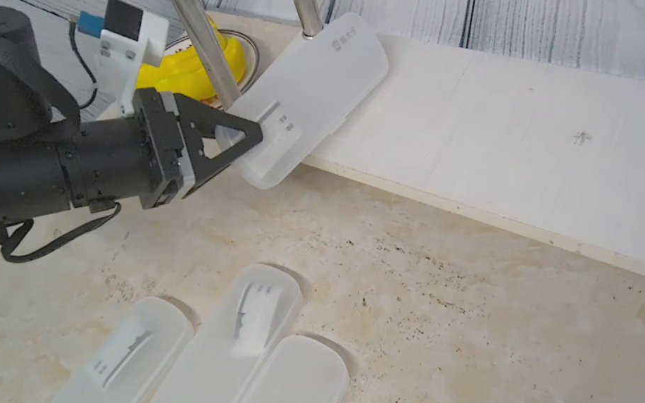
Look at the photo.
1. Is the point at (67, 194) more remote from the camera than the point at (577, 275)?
no
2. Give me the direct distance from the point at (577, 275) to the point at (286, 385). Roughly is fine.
Best guess: 274 millimetres.
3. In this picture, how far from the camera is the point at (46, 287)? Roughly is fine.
The camera is 556 millimetres from the point at (46, 287).
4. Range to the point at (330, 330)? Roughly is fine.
435 millimetres from the camera.
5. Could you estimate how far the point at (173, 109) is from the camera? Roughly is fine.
Roughly 368 millimetres.
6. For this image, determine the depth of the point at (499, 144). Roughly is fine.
Its depth is about 430 millimetres.
